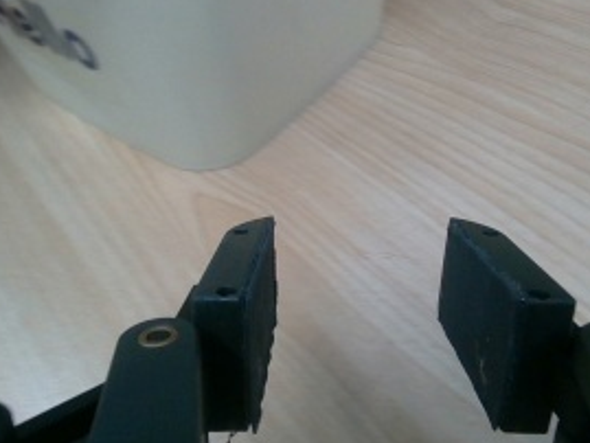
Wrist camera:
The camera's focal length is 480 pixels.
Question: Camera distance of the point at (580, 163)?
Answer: 7.0 inches

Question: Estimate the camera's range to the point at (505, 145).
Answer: 7.4 inches

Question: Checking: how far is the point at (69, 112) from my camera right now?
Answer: 9.1 inches

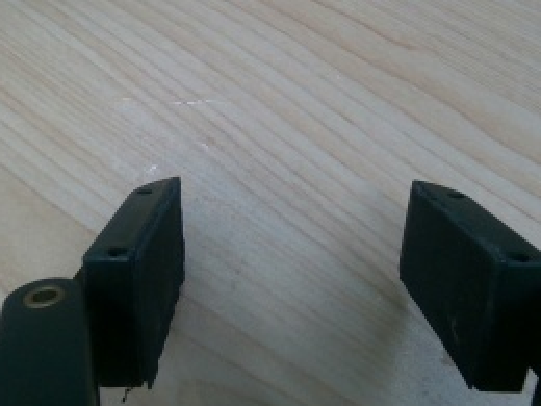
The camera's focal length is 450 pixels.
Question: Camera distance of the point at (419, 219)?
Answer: 3.6 inches

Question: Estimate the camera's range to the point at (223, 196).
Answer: 4.7 inches

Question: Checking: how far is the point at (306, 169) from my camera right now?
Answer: 5.0 inches

